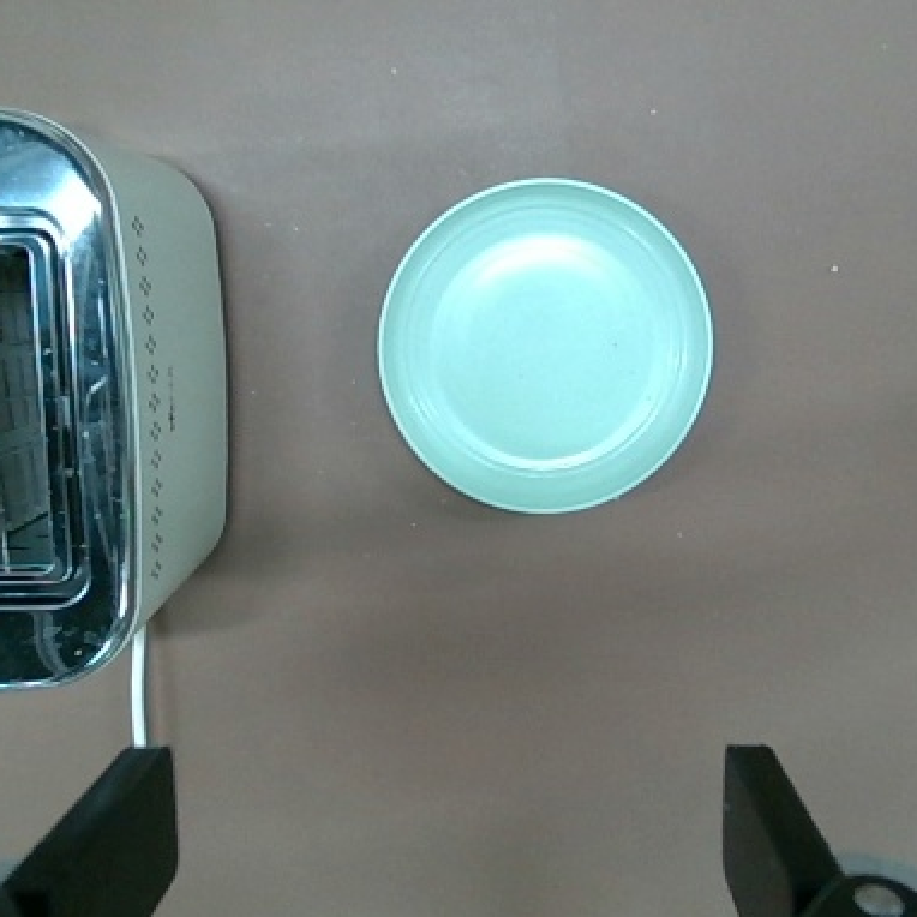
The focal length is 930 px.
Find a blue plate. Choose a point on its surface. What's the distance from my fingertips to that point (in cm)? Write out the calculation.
Where the fingertips would meet: pixel (453, 765), depth ≈ 16.4 cm
Blue plate: pixel (543, 344), depth ≈ 57.1 cm
Forward = object depth - fingertip depth = 57.1 - 16.4 = 40.7 cm
Right of the fingertips ≈ 3.0 cm
Down from the fingertips ≈ -10.5 cm
Straight-line distance = √(forward² + right² + down²) = √(40.7² + 3.0² + (-10.5)²) = 42.1 cm
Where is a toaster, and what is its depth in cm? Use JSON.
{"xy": [49, 253], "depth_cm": 38.1}
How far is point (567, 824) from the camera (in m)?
0.624
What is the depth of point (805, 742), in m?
0.625
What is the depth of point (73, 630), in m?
0.404
